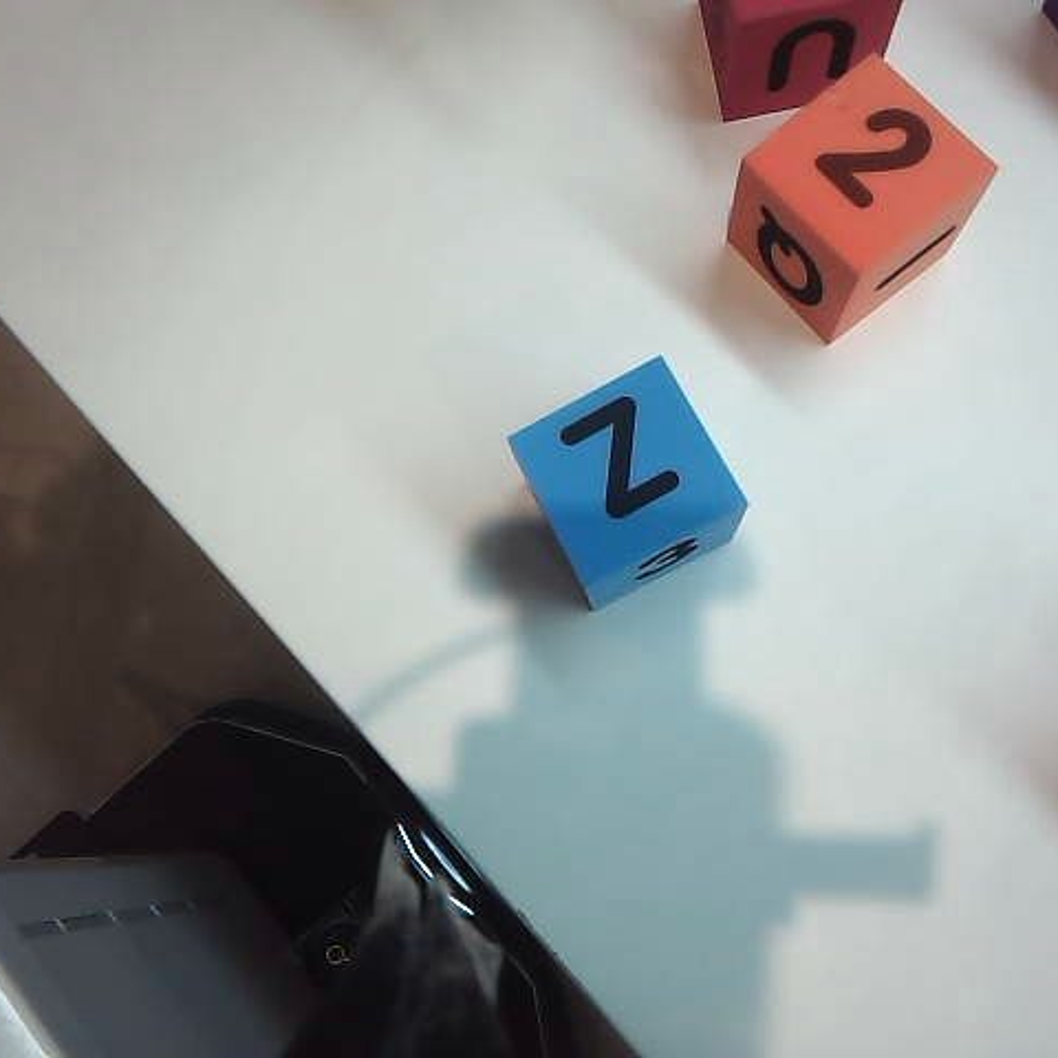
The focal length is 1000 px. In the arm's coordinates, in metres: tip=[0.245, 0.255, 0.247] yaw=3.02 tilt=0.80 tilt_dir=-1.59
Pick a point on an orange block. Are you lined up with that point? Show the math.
Orange block: at (860, 197)
Spot straight below the gripper: (569, 822)
Error right in the picture ≈ 0.086 m
Error up in the picture ≈ 0.174 m
Picture right, in the arm's axes = (cos(yaw), sin(yaw)) = (cos(3.02), sin(3.02)) = (-0.993, 0.121)
Picture up, in the arm's axes = (-sin(yaw), cos(yaw)) = (-0.121, -0.993)
Move = error right × picture right + error up × picture up = 0.086 × (-0.993, 0.121) + 0.174 × (-0.121, -0.993) = (-0.106, -0.162) m
Target = tip + move = (0.245, 0.255) + (-0.106, -0.162) = (0.139, 0.093) m
Length of the move = √((-0.106)² + (-0.162)²) = 0.194 m
Lined up (within 0.02 m)? 0.194 ≥ 0.02, so no
